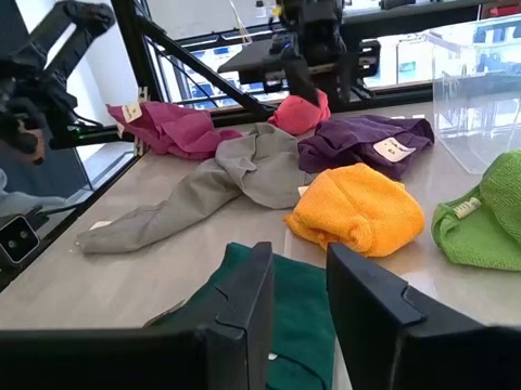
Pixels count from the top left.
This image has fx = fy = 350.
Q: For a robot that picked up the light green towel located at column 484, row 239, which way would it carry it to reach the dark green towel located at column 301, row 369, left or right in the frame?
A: Left.
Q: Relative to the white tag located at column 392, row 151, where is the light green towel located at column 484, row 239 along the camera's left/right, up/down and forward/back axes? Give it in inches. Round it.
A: 1 in to the right, 4 in down, 6 in back.
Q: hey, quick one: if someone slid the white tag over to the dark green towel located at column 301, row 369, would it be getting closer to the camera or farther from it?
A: Closer.
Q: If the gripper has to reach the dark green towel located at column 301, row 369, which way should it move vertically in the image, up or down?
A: Down.
